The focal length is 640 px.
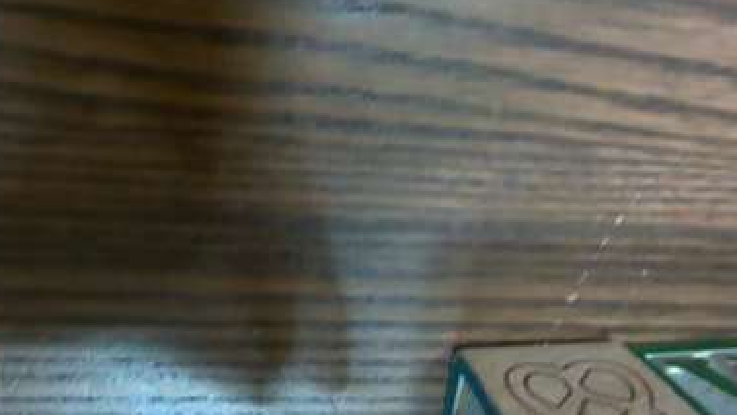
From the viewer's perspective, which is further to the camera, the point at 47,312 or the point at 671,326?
the point at 671,326

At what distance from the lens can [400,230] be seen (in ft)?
0.32

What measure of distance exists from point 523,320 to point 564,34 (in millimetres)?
47

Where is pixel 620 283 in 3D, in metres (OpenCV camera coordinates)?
(0.043, 0.013, 0.112)

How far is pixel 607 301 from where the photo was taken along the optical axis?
11.2 cm

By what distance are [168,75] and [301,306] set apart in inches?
1.57

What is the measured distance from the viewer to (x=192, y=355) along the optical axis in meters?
0.10

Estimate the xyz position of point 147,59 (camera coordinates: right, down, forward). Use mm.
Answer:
(-29, -19, 81)

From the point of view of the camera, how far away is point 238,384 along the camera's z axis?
0.10m

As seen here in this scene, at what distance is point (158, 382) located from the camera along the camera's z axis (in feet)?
0.32

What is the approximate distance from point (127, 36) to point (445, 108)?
0.04 meters

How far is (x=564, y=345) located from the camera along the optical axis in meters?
0.11

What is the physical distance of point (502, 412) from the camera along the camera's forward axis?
0.09m

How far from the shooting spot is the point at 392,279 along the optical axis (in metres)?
0.10

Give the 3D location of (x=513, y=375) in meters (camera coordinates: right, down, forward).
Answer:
(0.023, 0.027, 0.101)

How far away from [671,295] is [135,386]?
93 millimetres

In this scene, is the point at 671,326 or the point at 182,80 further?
the point at 671,326

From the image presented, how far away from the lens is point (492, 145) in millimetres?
97

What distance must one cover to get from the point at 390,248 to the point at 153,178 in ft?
0.12

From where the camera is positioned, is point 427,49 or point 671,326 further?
point 671,326
